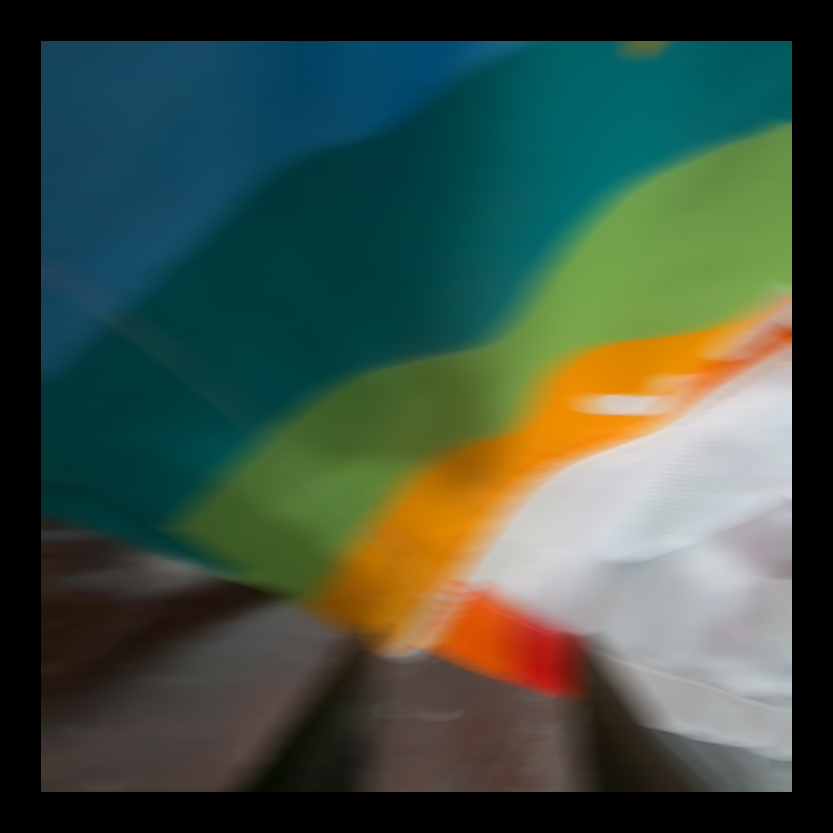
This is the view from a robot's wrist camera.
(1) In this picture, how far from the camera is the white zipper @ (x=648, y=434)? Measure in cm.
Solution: around 13.2 centimetres
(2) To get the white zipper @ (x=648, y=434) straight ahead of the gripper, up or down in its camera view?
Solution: up
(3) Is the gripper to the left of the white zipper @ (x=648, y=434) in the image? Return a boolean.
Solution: true
